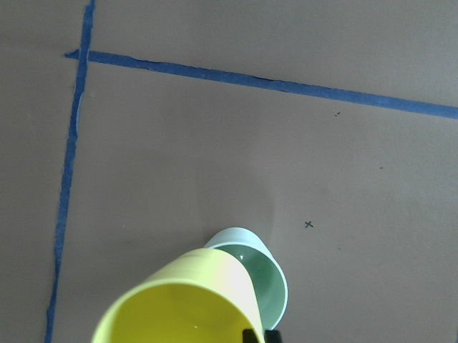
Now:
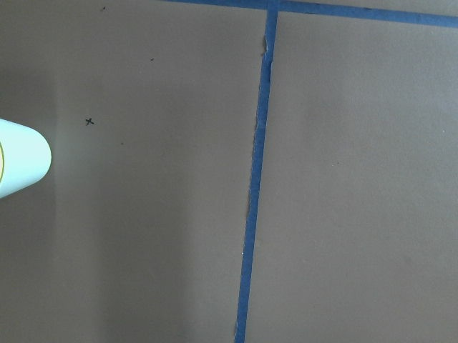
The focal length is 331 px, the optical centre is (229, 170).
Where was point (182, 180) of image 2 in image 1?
[396, 290]
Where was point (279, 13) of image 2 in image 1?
out of view
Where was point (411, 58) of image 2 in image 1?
out of view
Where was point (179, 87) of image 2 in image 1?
[406, 197]
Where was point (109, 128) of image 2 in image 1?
[328, 233]
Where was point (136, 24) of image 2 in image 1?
[369, 131]
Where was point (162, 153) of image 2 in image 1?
[379, 262]
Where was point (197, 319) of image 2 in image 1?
out of view
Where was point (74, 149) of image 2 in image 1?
[289, 251]
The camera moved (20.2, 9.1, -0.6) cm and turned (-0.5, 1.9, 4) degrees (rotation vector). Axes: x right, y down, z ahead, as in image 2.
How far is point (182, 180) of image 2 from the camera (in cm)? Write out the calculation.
In image 1: (396, 290)
Lens distortion: small
With the camera's turn undone = (396, 290) rotated by (0.5, -1.9, -4) degrees = (390, 274)
Shift in x = 390 − 182 = 208 px
Pixels from centre = 390 − 229 = 161 px
Depth = (focal length × move right − pixels from centre × move ahead) / shift = (331 × 20.2 − 161 × (-0.6)) / 208 = (6686.2 − (-96.6)) / 208 = 6782.8 / 208 = 32.6 cm
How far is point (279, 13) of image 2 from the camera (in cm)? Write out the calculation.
In image 1: out of view, so can't triangulate
Estimated depth ≈ 31.0 cm
